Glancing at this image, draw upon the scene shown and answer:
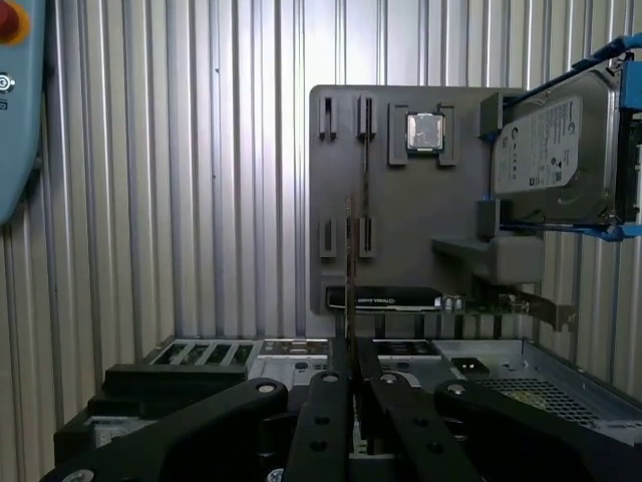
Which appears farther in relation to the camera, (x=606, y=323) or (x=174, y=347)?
(x=606, y=323)

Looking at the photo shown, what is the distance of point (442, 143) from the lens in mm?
360

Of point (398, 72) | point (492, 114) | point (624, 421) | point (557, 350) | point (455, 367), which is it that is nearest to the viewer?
point (624, 421)

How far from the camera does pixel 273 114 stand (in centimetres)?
37.1

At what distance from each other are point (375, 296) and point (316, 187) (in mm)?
120

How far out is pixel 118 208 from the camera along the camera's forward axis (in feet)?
1.222

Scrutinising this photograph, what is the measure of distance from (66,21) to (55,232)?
19.3 cm

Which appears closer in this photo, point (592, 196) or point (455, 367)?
point (592, 196)

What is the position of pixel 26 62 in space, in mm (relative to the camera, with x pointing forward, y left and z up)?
(331, 250, 154)

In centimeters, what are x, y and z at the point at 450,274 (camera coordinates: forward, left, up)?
(38.0, -12.4, -2.8)

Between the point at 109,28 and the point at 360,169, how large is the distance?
0.264 metres

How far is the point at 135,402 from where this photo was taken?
233 mm

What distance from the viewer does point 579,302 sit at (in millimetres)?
395

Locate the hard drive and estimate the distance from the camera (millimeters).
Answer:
(552, 151), 281 millimeters

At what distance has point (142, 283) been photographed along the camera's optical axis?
1.243 feet

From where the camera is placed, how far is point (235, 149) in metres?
0.373

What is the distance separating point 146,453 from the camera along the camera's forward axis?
0.084 metres

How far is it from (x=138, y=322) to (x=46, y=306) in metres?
0.089
